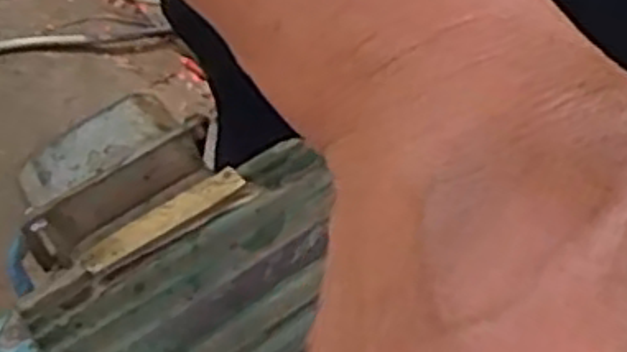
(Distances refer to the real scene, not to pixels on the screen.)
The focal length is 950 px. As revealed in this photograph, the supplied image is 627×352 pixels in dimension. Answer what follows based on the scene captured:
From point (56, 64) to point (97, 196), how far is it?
93.1 centimetres

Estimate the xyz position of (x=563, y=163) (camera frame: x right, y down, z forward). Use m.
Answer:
(0.044, -0.002, 0.169)

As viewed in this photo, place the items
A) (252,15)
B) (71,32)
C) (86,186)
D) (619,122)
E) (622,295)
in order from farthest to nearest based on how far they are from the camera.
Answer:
(71,32)
(86,186)
(252,15)
(619,122)
(622,295)

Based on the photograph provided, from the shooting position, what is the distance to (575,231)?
16.1 centimetres

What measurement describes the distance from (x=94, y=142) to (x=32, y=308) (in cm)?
9.4

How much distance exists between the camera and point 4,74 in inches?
52.06

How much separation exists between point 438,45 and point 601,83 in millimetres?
31

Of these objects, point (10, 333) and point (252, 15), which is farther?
point (10, 333)

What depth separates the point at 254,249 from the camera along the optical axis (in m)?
0.400

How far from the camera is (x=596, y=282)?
156 mm

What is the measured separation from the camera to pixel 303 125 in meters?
0.212

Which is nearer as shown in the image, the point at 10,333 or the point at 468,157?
the point at 468,157

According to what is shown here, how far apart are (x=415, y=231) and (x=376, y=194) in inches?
0.65

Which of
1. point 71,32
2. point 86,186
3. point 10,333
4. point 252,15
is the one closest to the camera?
point 252,15

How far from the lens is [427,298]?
173 millimetres

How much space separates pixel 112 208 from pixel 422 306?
0.301 meters

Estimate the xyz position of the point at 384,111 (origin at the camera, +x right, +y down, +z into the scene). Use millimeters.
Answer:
(14, -13, 190)

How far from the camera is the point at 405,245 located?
182 millimetres

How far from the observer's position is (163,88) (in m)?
1.285

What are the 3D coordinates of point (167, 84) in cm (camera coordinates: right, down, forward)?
(-20.1, -12.6, 128.6)

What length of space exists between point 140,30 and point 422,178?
1194 millimetres

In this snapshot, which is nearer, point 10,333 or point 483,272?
point 483,272

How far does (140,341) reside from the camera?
1.238 feet
